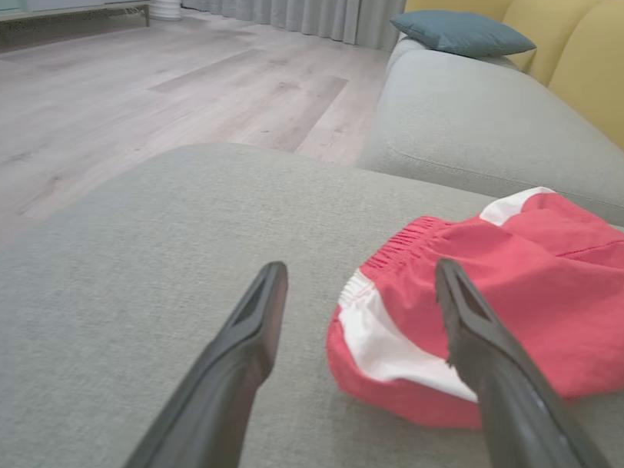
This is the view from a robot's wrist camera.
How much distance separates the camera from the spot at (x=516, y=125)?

26.6in.

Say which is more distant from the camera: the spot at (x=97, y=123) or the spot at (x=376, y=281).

The spot at (x=97, y=123).

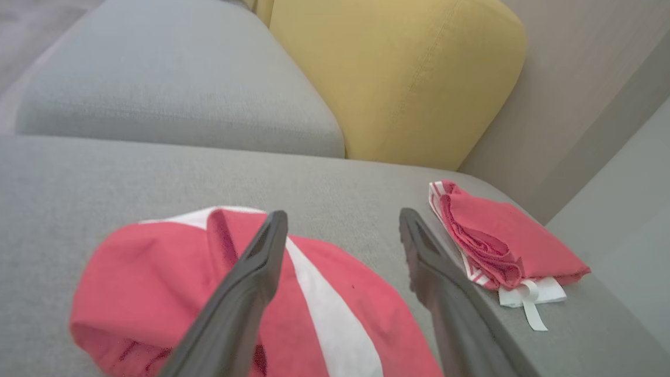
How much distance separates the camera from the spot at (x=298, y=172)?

14.7in.

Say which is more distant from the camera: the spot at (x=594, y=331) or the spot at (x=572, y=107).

The spot at (x=572, y=107).

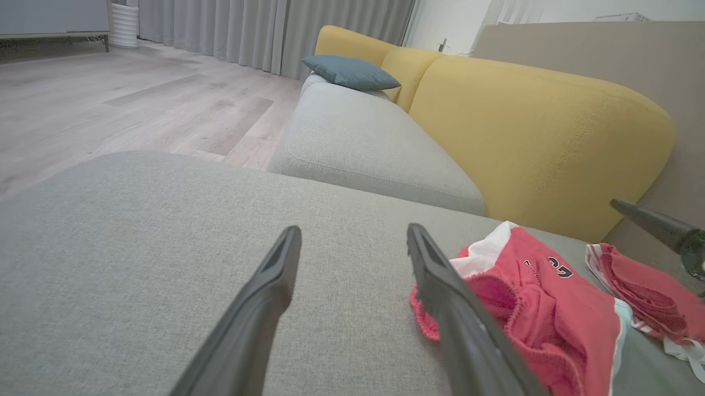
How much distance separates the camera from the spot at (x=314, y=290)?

9.5in.

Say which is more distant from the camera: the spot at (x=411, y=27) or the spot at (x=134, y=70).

The spot at (x=411, y=27).

